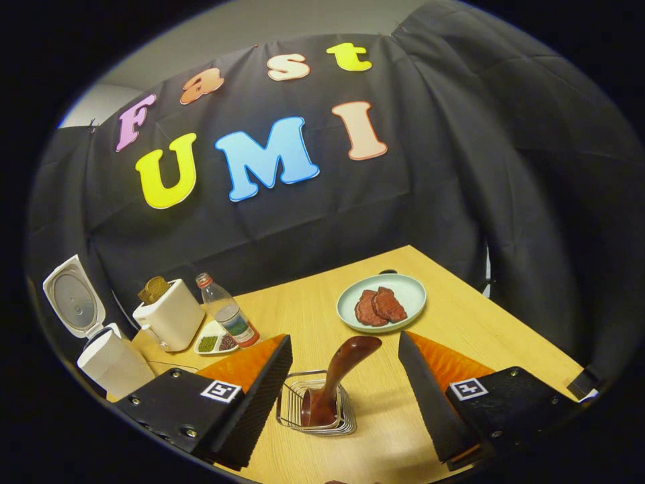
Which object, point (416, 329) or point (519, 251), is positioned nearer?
point (416, 329)

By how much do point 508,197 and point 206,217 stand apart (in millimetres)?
1072

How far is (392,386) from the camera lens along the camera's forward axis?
0.24 meters

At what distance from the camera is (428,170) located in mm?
720

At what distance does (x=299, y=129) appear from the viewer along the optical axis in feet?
2.35

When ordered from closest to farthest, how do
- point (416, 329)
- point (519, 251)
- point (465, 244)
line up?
point (416, 329), point (519, 251), point (465, 244)

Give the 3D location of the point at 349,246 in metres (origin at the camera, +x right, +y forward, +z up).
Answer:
(0.103, 0.822, -0.019)

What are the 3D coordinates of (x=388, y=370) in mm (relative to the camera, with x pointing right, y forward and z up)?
(96, 269, -227)

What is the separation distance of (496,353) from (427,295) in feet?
0.73

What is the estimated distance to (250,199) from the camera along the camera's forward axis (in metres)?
0.76

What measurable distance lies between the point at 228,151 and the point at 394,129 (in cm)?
65.2

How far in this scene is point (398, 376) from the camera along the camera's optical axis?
252 mm

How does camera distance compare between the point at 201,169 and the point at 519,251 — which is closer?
the point at 519,251

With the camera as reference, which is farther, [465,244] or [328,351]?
[465,244]

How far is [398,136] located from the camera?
72.6cm

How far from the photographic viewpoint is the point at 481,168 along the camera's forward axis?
534 mm

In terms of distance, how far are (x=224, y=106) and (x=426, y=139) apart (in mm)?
834

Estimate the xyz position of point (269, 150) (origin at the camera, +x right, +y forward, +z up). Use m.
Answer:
(-0.204, 0.725, 0.384)

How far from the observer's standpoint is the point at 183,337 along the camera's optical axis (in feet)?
1.50

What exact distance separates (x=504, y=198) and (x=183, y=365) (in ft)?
3.58

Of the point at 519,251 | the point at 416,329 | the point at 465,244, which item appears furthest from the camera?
the point at 465,244

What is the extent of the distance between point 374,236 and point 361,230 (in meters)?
0.06

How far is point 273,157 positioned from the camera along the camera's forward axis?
0.73 meters
